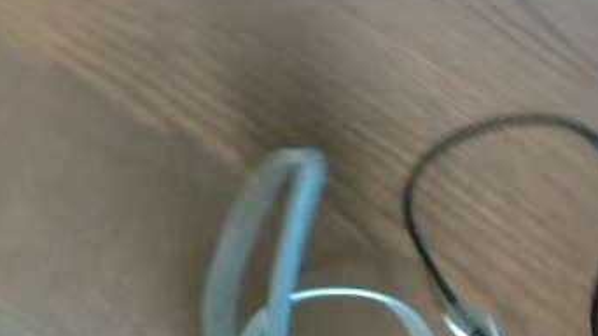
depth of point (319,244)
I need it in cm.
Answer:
32.6 cm
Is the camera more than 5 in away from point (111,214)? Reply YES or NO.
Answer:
YES
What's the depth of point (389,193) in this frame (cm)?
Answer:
35.1 cm
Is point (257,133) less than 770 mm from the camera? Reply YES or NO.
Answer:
YES
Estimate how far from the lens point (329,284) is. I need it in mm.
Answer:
318 mm
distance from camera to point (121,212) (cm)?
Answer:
29.9 cm
